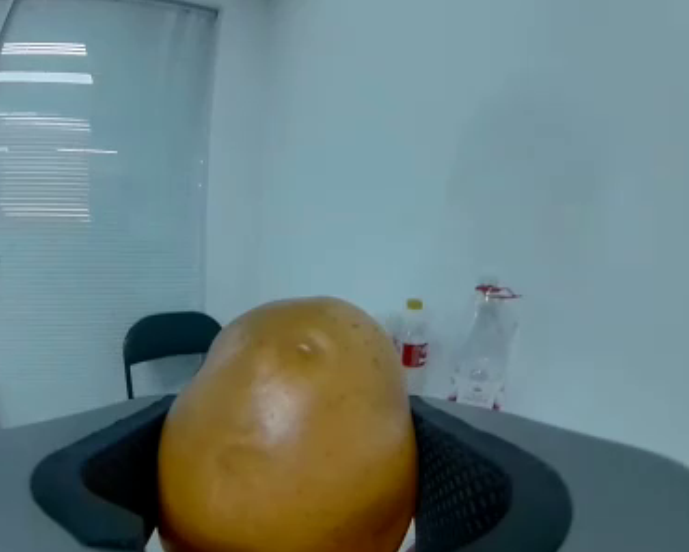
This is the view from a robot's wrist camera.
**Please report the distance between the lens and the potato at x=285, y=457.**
5.4 cm.

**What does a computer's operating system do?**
It manages the computer's hardware and lets other programs run on it.

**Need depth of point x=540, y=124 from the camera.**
40.1 cm.

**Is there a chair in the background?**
Yes, there is a dark chair behind the table on the left.

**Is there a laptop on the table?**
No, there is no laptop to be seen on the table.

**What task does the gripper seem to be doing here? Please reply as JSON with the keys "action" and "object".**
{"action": "holding or grasping", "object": "potato"}

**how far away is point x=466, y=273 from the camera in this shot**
53.6 cm.

